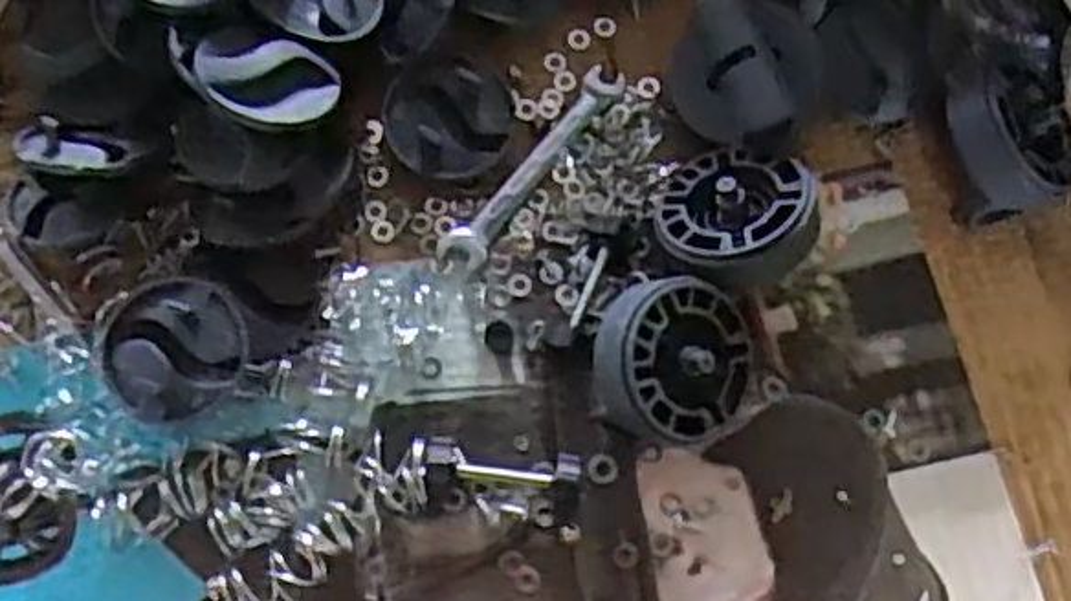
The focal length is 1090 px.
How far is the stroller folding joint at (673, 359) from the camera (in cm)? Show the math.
Edges: (675, 275), (675, 443)
Physical size parallel to the image plane: about 6.7 cm
Apparent size = 443 - 275 = 168 px
Depth = focal length * physical size / apparent size = 1090 * 6.7 / 168 = 43.5 cm
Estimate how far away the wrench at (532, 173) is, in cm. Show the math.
Edges: (619, 74), (456, 258)
Physical size parallel to the image plane: about 10.9 cm
Apparent size = sqrt((619 - 456)^2 + (258 - 74)^2) = 246 px
Depth = focal length * physical size / apparent size = 1090 * 10.9 / 246 = 48.3 cm
